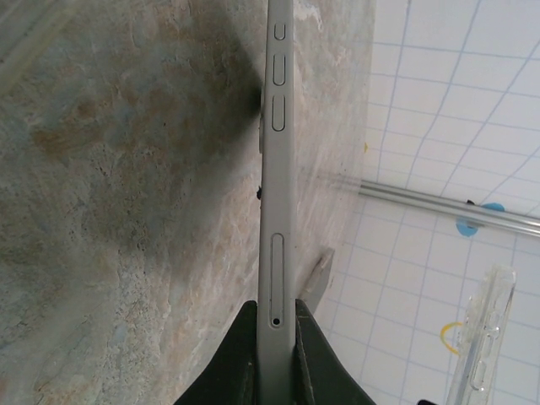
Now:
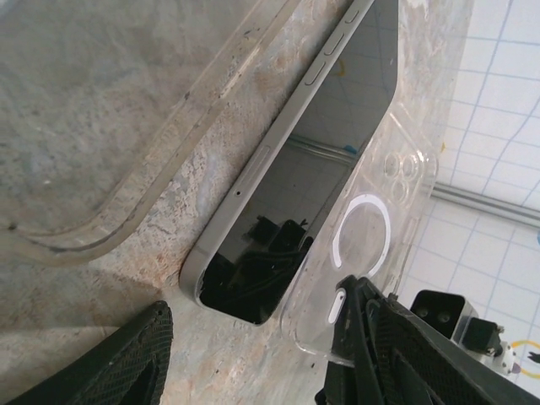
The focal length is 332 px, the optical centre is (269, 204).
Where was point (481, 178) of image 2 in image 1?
[403, 174]
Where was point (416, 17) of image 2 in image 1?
[307, 29]
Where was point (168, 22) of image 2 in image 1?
out of view
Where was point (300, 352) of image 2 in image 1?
hidden
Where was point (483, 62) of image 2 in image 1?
[391, 66]
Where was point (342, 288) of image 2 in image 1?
hidden
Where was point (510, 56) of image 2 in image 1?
[414, 61]
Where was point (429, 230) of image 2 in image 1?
[362, 228]
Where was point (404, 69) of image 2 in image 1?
[302, 84]
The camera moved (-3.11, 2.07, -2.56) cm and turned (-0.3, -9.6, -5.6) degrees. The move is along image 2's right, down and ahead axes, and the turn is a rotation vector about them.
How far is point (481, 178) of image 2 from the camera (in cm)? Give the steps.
Same point in image 1: (403, 174)
Lens distortion: small
Corrected for the turn = (403, 174) rotated by (0.3, 9.6, 5.6) degrees = (476, 187)
Disparity in y = 187 − 178 = 9 px, too small to triangulate
Estimated depth ≈ 73.0 cm
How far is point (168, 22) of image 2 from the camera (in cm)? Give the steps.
Same point in image 1: out of view, so can't triangulate
Estimated depth ≈ 6.7 cm
